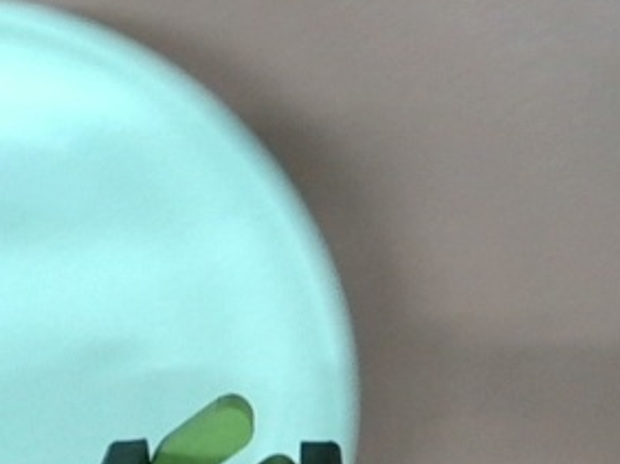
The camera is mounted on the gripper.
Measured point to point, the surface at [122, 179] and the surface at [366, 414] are 9.4 centimetres apart.
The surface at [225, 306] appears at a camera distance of 23.0 centimetres.
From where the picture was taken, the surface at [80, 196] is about 22.7 centimetres away.
